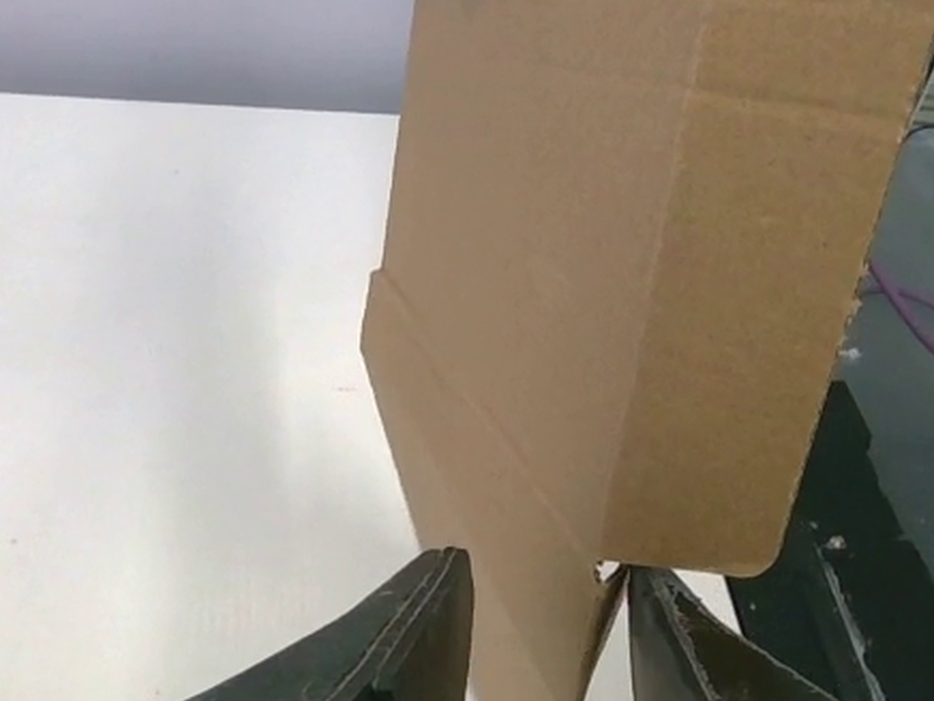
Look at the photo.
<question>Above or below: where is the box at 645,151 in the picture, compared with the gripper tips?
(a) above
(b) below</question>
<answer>a</answer>
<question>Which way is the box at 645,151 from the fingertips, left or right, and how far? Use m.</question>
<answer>Right: 0.014 m.</answer>
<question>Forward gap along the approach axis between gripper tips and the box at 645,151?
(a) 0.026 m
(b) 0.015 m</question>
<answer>a</answer>
